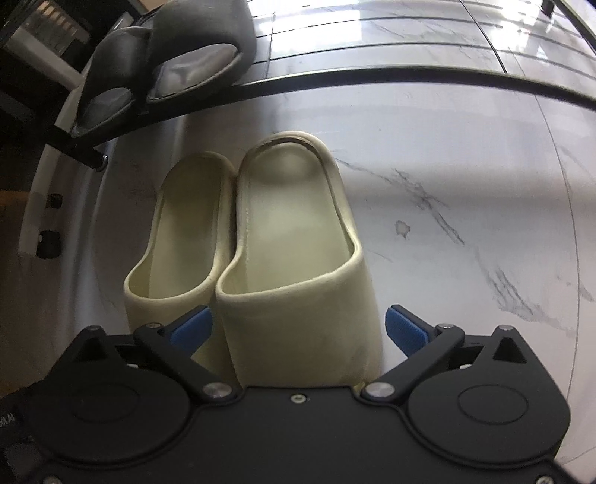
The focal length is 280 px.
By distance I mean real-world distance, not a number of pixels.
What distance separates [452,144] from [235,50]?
203 mm

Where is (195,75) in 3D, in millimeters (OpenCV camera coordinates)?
(-95, -155, 196)

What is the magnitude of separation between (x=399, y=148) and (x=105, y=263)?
0.33 m

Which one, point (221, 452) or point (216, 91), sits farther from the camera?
point (216, 91)

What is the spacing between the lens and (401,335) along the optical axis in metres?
0.11

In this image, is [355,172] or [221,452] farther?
[355,172]

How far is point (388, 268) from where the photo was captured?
0.19 meters

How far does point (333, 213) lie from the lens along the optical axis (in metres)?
0.19

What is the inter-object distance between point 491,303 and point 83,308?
1.420ft

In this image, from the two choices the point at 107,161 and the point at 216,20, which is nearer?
the point at 216,20

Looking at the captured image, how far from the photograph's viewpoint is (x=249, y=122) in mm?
240

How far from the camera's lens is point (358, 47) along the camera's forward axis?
0.757 ft

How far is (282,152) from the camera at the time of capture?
214mm

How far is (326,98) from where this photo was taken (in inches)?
8.91

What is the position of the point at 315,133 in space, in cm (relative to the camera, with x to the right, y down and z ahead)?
(1.1, -10.0, 22.2)

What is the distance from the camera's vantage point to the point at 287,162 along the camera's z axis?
0.691 ft

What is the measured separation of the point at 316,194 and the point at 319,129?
2.64 inches

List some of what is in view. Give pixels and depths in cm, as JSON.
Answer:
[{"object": "marble floor", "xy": [466, 156], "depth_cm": 18.8}, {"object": "black shoe rack", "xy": [373, 76], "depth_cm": 17.0}]
